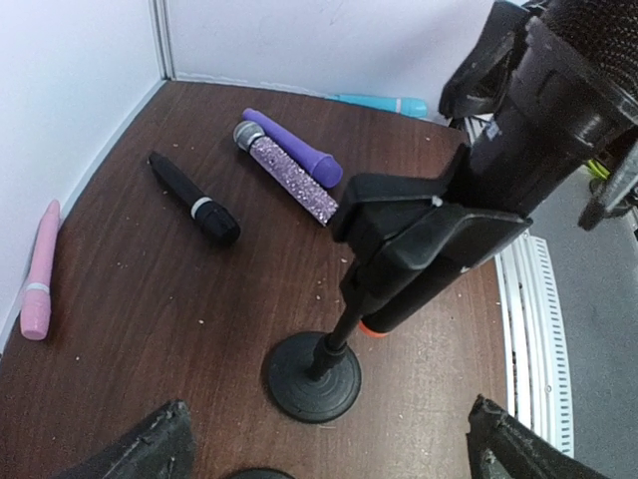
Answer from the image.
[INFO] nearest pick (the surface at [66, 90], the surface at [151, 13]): the surface at [66, 90]
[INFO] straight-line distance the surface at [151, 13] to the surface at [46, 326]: 64.6 centimetres
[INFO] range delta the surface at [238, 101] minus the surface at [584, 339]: 18.9 centimetres
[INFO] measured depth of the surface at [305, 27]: 59.6 centimetres
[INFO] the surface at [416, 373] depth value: 38.9 centimetres
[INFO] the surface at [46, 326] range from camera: 32.4 centimetres
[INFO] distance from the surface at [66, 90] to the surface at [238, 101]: 34.3 centimetres
